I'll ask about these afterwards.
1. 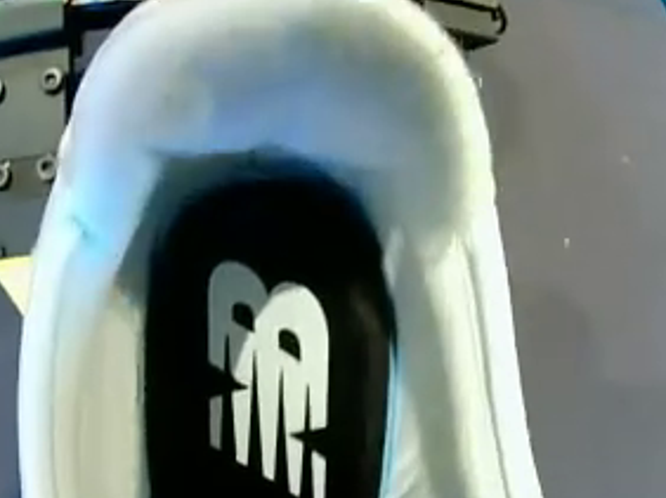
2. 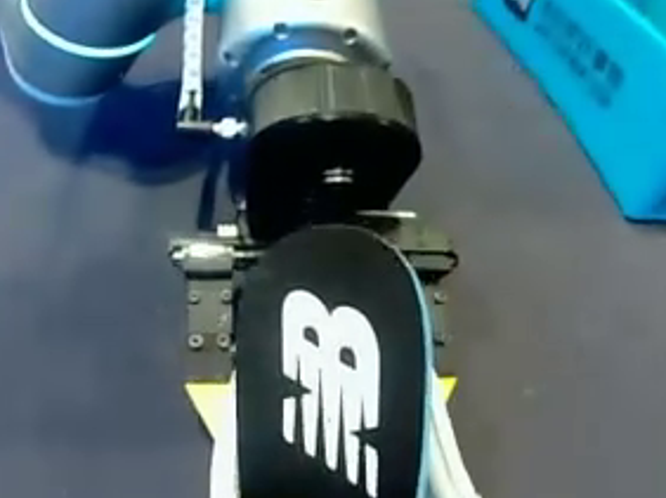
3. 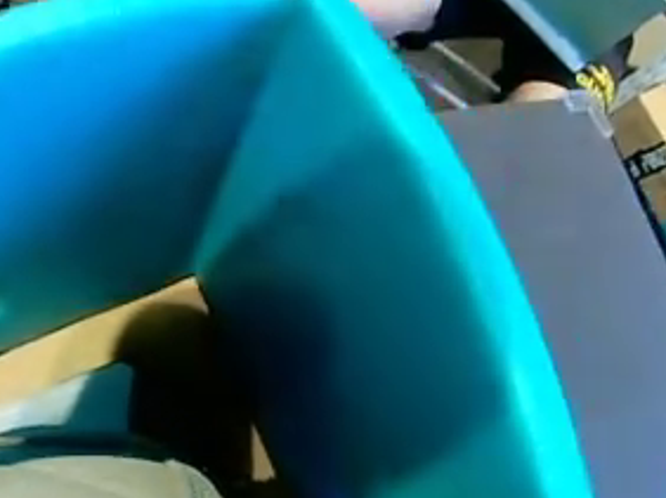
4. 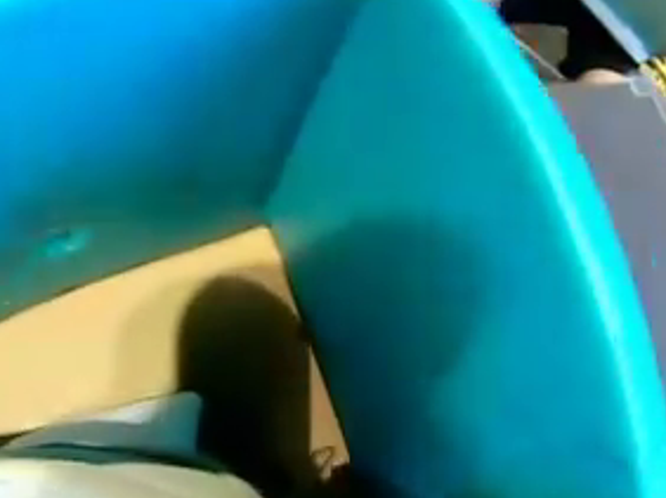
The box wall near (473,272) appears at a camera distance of 0.08 meters.
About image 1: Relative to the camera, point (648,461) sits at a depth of 0.18 meters.
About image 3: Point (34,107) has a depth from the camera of 0.06 meters.
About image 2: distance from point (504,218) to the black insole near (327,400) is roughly 0.25 meters
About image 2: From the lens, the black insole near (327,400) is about 0.14 meters away.
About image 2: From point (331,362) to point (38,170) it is 0.31 meters.
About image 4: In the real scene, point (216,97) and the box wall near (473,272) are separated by 0.06 meters, point to point.
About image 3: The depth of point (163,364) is 0.16 meters.
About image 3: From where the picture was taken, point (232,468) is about 0.16 meters away.
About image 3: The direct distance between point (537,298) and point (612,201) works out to 0.12 meters.
